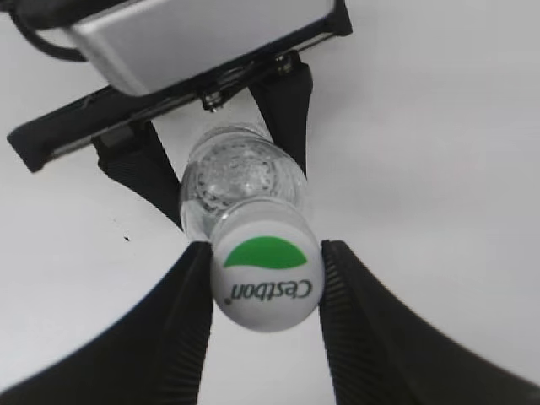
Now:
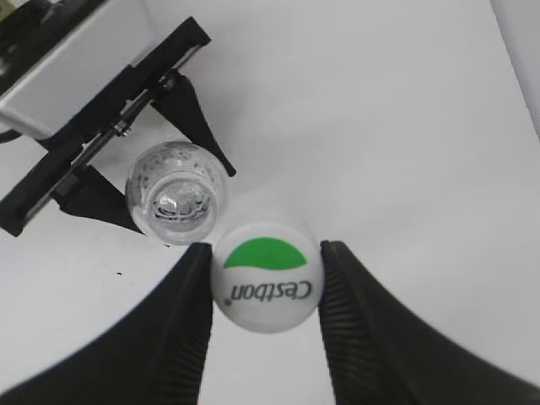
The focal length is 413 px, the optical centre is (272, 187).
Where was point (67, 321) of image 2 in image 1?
[49, 268]
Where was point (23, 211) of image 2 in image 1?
[51, 146]
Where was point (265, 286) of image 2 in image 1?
moved
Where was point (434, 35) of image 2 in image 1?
out of view
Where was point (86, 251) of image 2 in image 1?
[101, 201]
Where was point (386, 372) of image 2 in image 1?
on the gripper
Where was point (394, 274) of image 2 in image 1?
hidden
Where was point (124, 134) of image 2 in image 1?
[213, 110]
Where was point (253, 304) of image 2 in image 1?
moved
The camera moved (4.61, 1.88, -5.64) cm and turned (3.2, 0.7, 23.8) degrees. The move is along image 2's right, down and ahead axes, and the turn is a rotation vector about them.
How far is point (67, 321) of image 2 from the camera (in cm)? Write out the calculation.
In image 1: (49, 268)
Lens distortion: small
Without the rotation = (49, 268) rotated by (-3.2, -0.7, -23.8) degrees = (96, 379)
Disparity in y = 379 - 321 = 58 px
Pixels from centre = 379 - 187 = 192 px
Depth = (focal length * move down - pixels from centre * move ahead) / disparity = (413 * 1.88 - 192 * (-5.64)) / 58 = (776.44 - (-1082.88)) / 58 = 1859.32 / 58 = 32.1 cm
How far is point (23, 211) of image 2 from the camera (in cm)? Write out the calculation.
In image 1: (51, 146)
Lens distortion: small
Without the rotation = (51, 146) rotated by (-3.2, -0.7, -23.8) degrees = (51, 263)
Disparity in y = 263 - 211 = 52 px
Pixels from centre = 263 - 187 = 76 px
Depth = (focal length * move down - pixels from centre * move ahead) / disparity = (413 * 1.88 - 76 * (-5.64)) / 52 = (776.44 - (-428.64)) / 52 = 1205.08 / 52 = 23.2 cm
